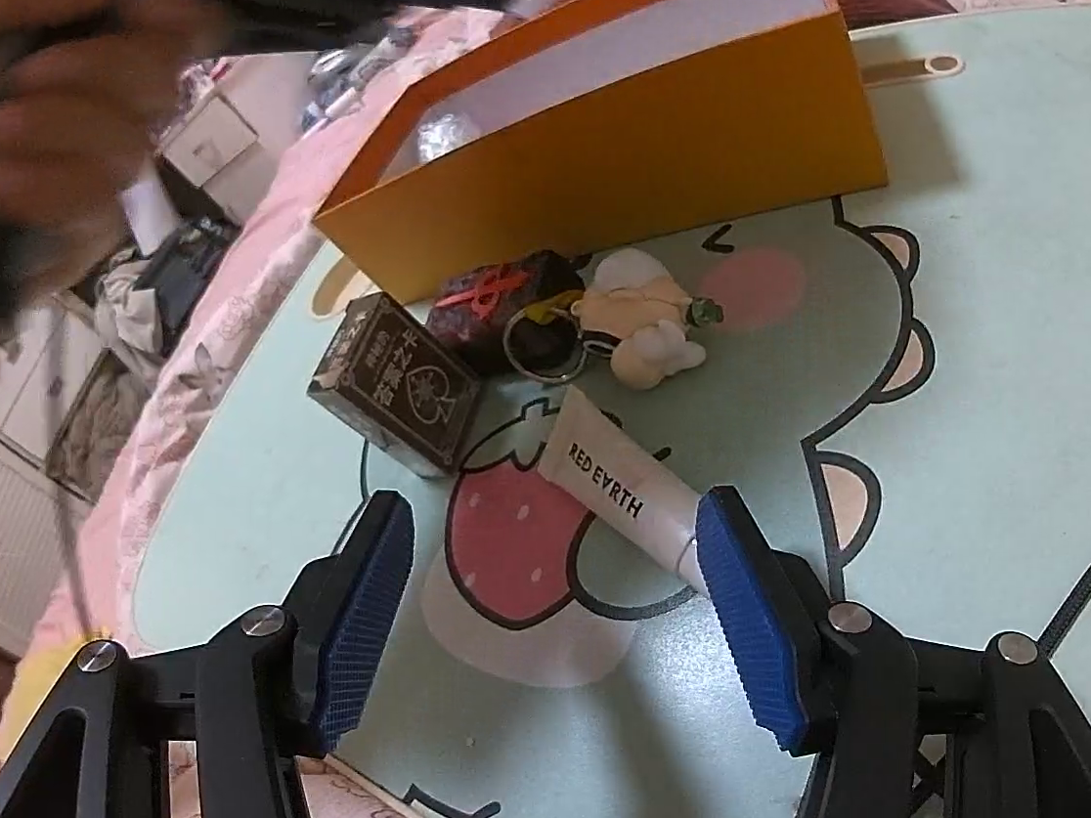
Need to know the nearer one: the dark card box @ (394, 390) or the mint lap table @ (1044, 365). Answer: The mint lap table
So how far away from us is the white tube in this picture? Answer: 0.151 m
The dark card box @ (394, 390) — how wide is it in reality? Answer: 0.041 m
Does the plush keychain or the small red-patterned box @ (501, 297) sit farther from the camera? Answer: The small red-patterned box
